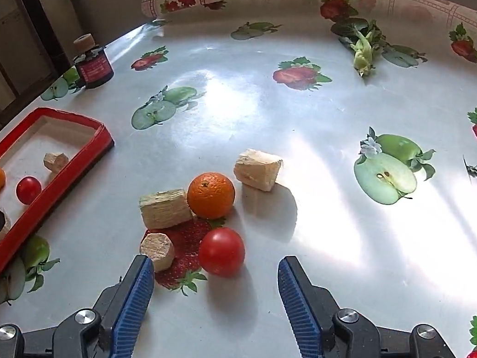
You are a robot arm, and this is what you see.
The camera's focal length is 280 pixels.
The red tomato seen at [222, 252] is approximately 31 millimeters in width.
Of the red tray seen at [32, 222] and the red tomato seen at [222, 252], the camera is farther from the red tray.
